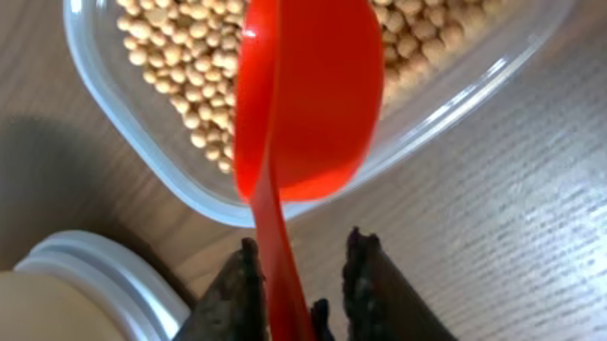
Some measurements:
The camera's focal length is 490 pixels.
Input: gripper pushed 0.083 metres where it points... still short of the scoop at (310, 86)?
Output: no
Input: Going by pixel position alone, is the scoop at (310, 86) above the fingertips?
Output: yes
